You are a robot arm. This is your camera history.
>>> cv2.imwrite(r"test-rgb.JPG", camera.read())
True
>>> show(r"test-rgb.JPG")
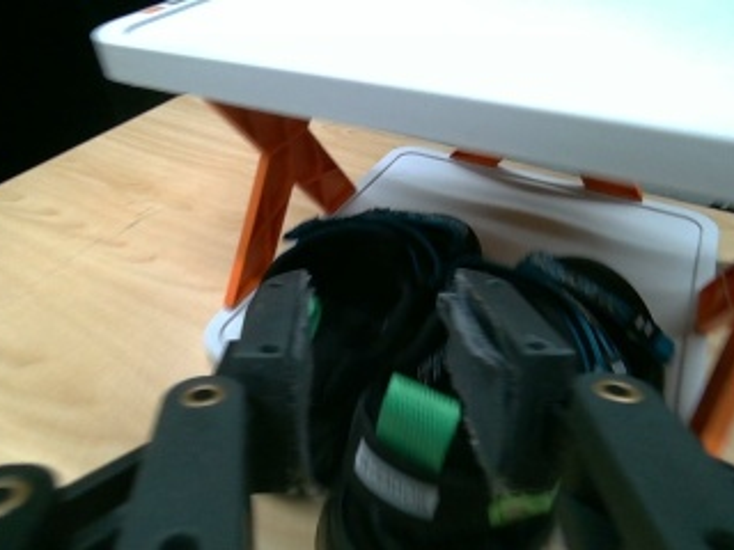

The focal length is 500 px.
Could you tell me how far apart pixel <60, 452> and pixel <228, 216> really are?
202 mm.
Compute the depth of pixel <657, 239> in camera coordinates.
336 mm.
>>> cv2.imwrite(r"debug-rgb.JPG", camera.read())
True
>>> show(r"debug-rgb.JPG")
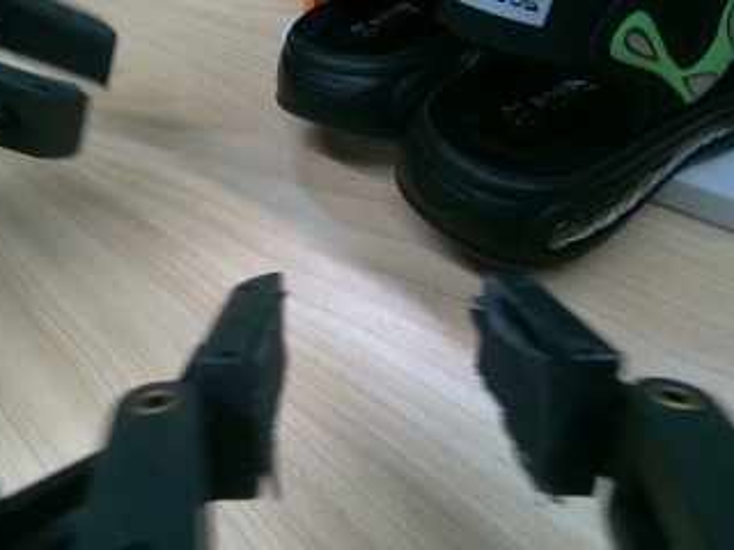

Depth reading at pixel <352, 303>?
173 mm.
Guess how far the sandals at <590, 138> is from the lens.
147 mm.
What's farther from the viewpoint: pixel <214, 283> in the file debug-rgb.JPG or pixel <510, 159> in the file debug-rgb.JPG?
Pixel <214, 283> in the file debug-rgb.JPG.
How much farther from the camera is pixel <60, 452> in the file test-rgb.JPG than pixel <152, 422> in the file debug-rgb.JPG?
175 mm.
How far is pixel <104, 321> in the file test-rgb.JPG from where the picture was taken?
299 mm.
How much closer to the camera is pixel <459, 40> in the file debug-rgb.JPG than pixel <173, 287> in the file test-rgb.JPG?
138 mm.
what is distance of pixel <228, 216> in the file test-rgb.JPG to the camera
381 mm.
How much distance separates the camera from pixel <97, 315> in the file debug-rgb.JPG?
180 mm.
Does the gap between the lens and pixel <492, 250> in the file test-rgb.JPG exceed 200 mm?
Yes.
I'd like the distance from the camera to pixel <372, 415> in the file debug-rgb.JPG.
149 mm.
